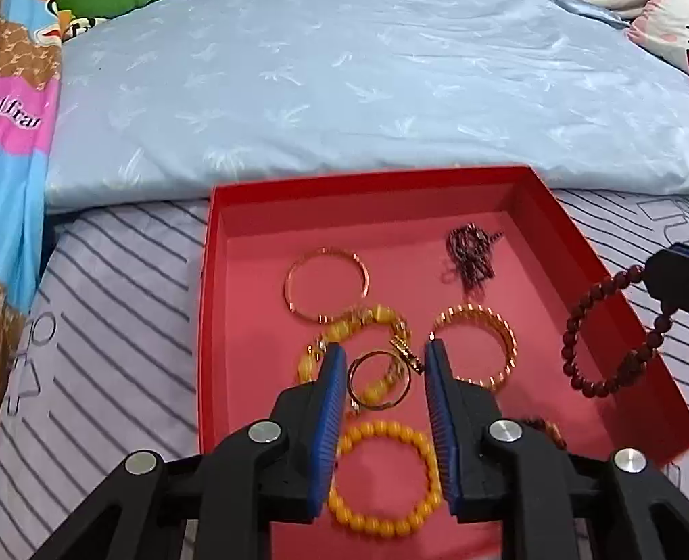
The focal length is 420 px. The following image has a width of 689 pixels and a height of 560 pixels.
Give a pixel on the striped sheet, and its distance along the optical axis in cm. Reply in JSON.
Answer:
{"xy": [112, 346], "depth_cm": 23.9}

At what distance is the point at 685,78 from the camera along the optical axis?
0.630 metres

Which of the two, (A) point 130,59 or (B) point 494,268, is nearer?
(B) point 494,268

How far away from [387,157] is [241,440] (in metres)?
0.275

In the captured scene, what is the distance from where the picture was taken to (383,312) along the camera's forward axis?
256 millimetres

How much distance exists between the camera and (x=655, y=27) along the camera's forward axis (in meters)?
0.658

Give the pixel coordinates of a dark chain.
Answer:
(470, 251)

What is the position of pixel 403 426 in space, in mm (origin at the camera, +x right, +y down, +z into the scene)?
(30, 79, 214)

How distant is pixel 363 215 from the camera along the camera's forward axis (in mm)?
304

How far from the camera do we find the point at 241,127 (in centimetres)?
33.1

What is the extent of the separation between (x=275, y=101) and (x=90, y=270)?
0.734 feet

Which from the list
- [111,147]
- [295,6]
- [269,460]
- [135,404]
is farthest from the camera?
[295,6]

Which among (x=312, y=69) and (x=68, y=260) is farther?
(x=312, y=69)

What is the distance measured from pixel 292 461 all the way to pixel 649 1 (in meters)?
1.221

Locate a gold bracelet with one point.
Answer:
(477, 350)

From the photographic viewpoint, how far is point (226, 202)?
0.900 ft

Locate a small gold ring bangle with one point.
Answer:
(375, 380)

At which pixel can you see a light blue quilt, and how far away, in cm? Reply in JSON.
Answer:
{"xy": [383, 76], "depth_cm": 40.8}

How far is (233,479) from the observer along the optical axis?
0.210 ft

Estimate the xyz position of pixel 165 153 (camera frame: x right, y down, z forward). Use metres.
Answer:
(-0.146, -0.098, 0.301)

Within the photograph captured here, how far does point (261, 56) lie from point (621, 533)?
510 mm

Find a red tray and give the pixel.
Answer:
[596,272]

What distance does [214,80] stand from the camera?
1.275ft
